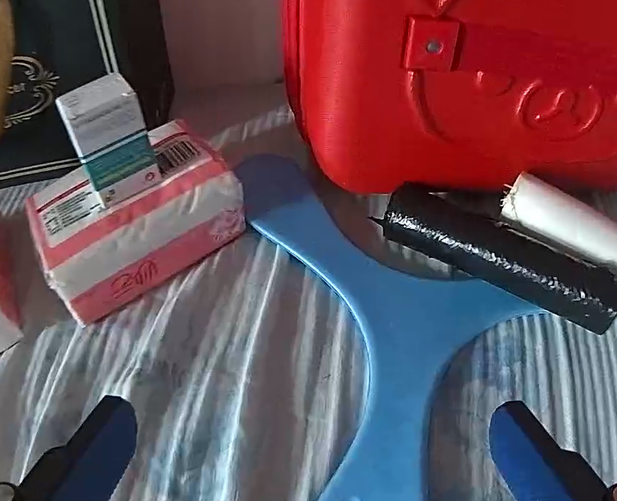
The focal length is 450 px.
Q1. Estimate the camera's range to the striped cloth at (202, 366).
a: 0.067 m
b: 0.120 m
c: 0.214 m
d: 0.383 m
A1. c: 0.214 m

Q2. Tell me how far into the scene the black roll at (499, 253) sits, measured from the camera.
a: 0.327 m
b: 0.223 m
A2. b: 0.223 m

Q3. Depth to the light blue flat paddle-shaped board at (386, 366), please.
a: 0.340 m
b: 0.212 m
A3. b: 0.212 m

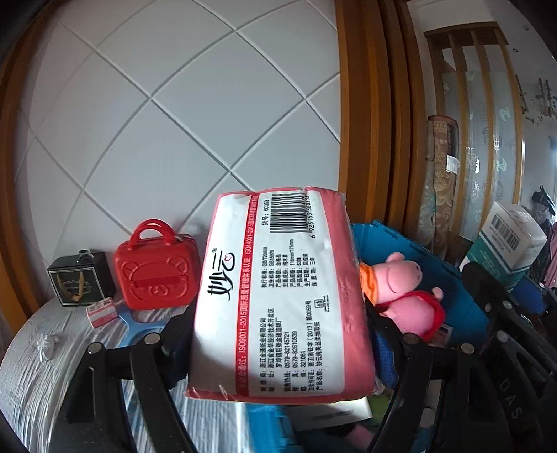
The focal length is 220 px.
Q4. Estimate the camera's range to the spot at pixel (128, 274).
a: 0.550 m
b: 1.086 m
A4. a: 0.550 m

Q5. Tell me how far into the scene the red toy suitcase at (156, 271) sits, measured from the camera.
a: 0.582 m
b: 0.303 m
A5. a: 0.582 m

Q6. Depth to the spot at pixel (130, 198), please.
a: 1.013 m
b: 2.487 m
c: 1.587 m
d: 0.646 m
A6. d: 0.646 m

